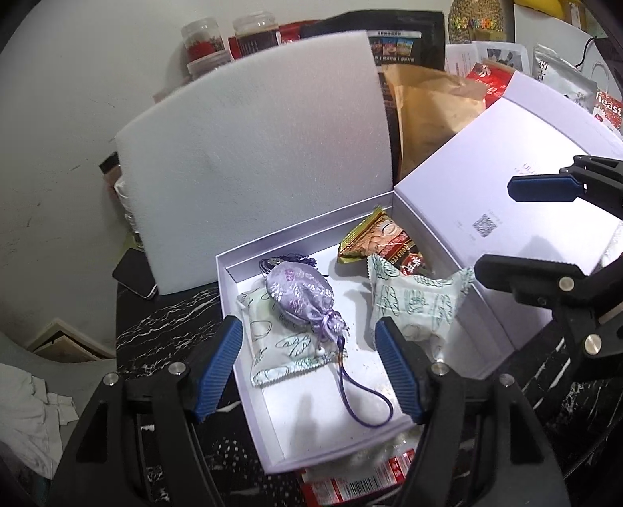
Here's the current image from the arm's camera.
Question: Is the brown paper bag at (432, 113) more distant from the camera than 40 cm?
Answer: nope

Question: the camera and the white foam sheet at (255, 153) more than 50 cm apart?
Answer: nope

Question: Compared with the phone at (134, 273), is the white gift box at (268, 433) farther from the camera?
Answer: nope

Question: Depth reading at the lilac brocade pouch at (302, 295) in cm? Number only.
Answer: 18.9

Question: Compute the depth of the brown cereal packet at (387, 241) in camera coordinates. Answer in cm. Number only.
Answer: 24.3

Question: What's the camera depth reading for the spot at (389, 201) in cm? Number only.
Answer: 28.6

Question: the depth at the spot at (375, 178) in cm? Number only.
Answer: 27.0

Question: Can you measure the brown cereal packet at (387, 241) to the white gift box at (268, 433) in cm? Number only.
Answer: 21.9

